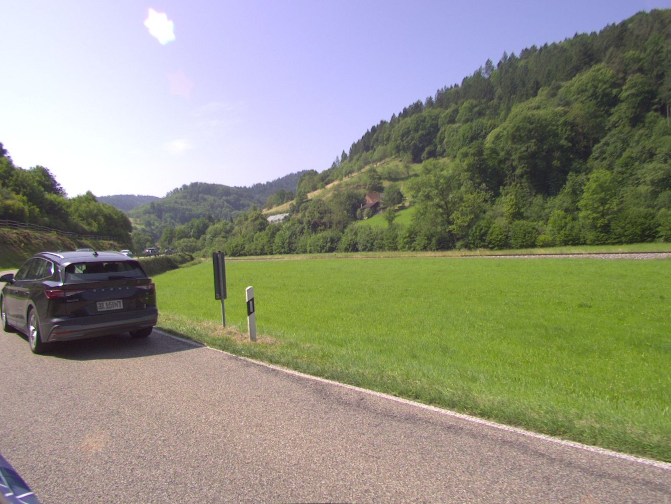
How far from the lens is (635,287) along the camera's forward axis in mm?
24238

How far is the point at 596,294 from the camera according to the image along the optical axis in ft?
72.7

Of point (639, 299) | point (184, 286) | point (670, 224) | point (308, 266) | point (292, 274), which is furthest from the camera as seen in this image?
point (670, 224)

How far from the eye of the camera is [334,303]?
2607cm

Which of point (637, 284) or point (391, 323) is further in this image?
point (637, 284)

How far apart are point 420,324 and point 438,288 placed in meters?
12.3

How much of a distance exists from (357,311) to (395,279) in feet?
48.8

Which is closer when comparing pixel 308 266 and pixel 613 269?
pixel 613 269

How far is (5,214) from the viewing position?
52.4 meters

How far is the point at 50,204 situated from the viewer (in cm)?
7337

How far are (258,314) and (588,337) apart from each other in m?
14.9

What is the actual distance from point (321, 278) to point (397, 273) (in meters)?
7.68

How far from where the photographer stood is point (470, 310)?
1975 centimetres

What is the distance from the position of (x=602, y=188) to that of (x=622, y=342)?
3118 inches

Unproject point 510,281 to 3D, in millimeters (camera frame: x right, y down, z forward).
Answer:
(12615, 2074, 30741)

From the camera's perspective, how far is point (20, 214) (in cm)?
5397

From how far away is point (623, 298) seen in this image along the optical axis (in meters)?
20.2

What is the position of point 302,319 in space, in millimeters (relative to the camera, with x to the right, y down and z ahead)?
(-1612, 3226, 20477)

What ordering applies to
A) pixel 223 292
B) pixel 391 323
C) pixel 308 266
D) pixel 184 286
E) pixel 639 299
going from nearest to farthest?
pixel 184 286
pixel 223 292
pixel 391 323
pixel 639 299
pixel 308 266

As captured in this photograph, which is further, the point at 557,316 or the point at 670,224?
the point at 670,224

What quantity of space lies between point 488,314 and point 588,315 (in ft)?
12.4

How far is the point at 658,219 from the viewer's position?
74753 mm

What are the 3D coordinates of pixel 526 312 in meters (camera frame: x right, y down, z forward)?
(8.12, 2.48, 18.07)
